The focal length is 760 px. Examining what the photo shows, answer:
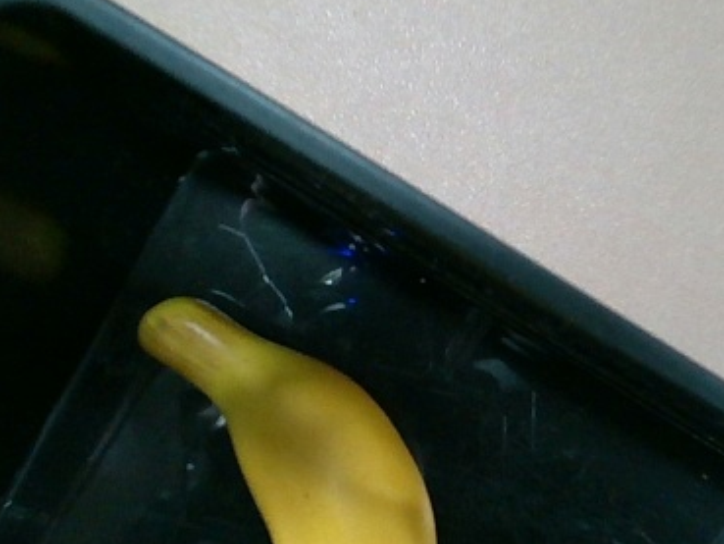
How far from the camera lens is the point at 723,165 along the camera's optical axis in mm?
192

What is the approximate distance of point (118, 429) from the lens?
20.0 cm

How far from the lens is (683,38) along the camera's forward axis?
19.0 centimetres

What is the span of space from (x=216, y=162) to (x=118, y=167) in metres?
0.04

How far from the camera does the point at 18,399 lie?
175 millimetres

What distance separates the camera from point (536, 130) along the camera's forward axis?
7.58 inches

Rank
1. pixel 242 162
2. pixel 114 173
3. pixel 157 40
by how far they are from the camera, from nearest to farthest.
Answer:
pixel 157 40, pixel 114 173, pixel 242 162

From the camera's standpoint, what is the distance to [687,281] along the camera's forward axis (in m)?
0.19

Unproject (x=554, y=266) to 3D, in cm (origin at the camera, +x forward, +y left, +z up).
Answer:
(19.5, -4.9, 0.1)

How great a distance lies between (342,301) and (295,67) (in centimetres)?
5.9

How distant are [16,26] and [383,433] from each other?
114 mm

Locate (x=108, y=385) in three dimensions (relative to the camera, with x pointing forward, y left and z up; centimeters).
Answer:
(19.9, 6.7, -3.0)

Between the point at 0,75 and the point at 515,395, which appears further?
the point at 515,395

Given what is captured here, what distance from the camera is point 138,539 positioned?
7.96 inches

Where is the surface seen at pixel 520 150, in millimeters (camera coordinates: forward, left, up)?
(193, -40, 30)

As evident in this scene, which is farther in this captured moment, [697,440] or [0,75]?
[697,440]

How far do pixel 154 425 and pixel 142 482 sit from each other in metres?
0.02

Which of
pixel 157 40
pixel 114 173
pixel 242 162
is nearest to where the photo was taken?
pixel 157 40

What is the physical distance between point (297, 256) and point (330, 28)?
56 millimetres

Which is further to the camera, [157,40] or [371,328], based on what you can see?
[371,328]

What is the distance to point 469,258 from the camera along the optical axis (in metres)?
0.11

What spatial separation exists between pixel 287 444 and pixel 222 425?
3.5cm

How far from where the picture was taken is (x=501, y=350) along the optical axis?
196 mm
